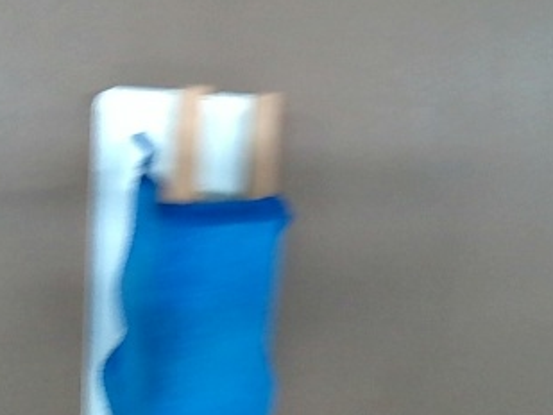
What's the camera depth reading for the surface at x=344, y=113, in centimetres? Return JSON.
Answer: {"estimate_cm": 46.6}
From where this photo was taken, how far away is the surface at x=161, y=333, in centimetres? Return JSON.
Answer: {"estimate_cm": 32.2}
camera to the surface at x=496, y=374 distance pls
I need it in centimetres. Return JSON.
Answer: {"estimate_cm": 52.3}
